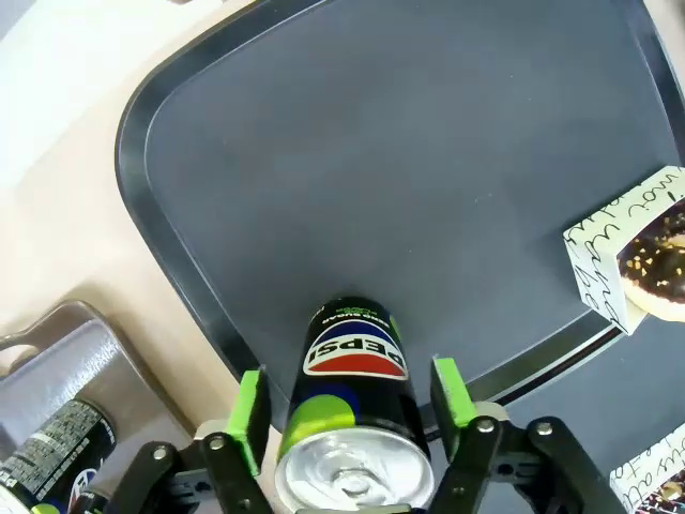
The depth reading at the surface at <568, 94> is 180 mm.
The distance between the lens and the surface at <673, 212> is 159 mm.
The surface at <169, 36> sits 177 mm from the camera.
